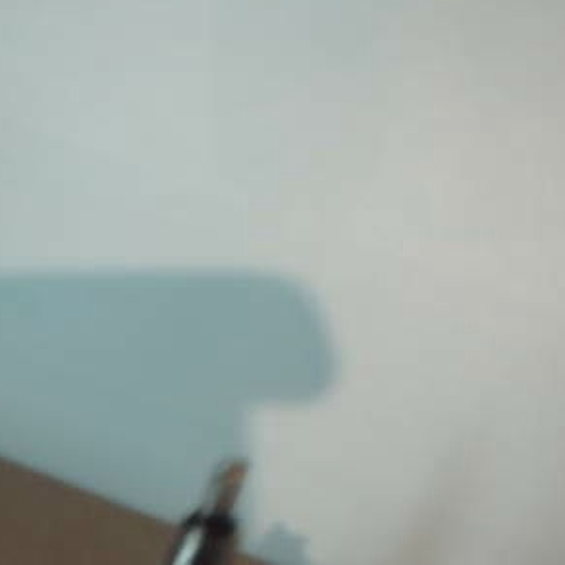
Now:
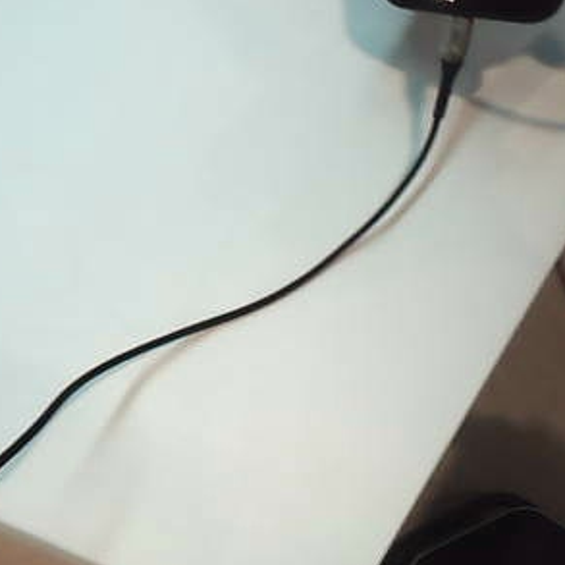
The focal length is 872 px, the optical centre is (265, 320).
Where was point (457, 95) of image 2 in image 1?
out of view
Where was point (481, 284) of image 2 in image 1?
out of view
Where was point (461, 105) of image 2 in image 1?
out of view
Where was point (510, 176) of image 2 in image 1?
out of view
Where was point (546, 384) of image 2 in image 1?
out of view
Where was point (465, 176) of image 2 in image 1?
out of view
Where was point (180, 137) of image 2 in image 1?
out of view
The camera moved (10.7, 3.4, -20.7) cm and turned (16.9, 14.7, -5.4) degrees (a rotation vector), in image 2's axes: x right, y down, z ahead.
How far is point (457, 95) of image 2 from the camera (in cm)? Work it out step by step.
Same point in image 1: out of view, so can't triangulate
Depth by eye ≈ 43.3 cm
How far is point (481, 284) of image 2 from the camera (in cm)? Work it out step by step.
Same point in image 1: out of view, so can't triangulate
Depth by eye ≈ 40.8 cm
